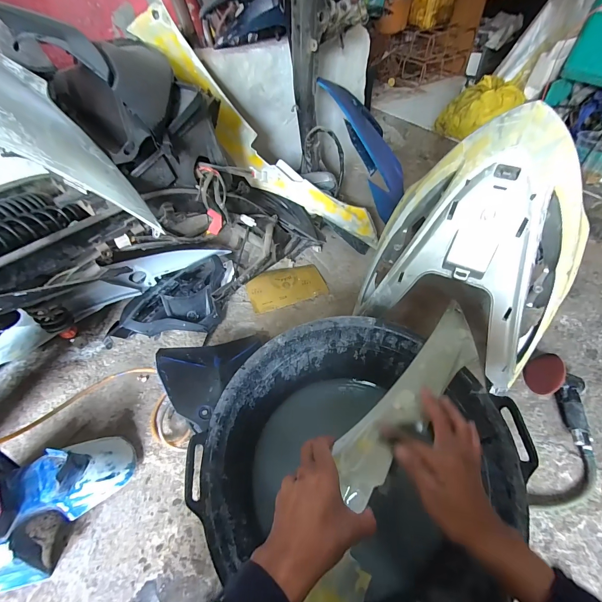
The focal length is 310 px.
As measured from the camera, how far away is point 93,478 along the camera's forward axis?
0.546m

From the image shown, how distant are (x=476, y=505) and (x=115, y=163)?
659 mm

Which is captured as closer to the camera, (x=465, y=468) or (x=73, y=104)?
(x=465, y=468)

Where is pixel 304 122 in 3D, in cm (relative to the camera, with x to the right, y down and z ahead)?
(1.2, -50.3, 89.6)

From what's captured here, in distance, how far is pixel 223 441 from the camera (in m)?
0.490

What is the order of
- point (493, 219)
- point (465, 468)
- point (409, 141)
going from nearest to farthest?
point (465, 468), point (493, 219), point (409, 141)

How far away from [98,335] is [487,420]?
938 mm

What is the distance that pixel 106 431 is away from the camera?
689 mm

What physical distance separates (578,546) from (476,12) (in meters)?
2.316

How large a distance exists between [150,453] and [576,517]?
833 millimetres

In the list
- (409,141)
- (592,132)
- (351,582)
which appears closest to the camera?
(351,582)

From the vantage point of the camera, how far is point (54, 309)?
719 millimetres

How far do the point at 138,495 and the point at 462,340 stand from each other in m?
0.681

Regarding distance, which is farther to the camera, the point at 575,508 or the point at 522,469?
the point at 575,508

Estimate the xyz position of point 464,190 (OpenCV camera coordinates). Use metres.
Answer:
(0.280, -0.186, 0.519)

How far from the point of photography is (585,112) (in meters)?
1.064

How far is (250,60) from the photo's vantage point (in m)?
0.884

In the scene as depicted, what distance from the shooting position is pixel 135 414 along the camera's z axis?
69.9 cm

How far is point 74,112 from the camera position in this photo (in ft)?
1.912

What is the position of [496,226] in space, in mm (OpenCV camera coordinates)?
(329, -124, 508)

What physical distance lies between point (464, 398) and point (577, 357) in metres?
0.479

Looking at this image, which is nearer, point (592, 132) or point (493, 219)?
point (493, 219)

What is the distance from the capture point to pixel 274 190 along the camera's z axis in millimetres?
882
